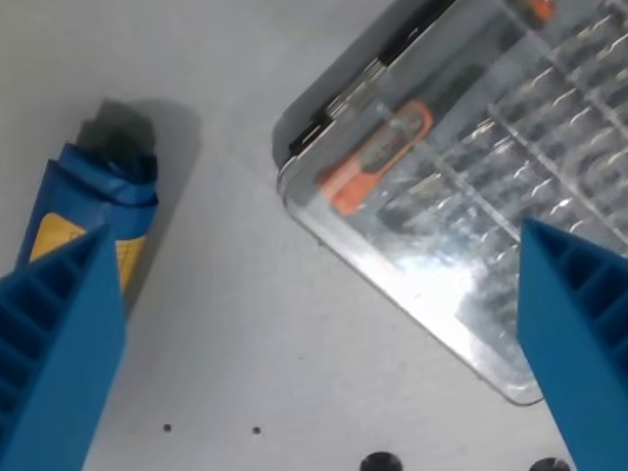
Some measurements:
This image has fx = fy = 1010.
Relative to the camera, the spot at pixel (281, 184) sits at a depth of thirty-five centimetres.
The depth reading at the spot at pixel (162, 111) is thirty-five centimetres.
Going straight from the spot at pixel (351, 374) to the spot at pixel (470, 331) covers six centimetres.
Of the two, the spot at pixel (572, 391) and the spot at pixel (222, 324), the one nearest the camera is the spot at pixel (572, 391).
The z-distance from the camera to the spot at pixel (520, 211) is thirty-five centimetres.
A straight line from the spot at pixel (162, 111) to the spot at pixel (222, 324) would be nine centimetres long.
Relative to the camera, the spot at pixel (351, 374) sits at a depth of forty centimetres.
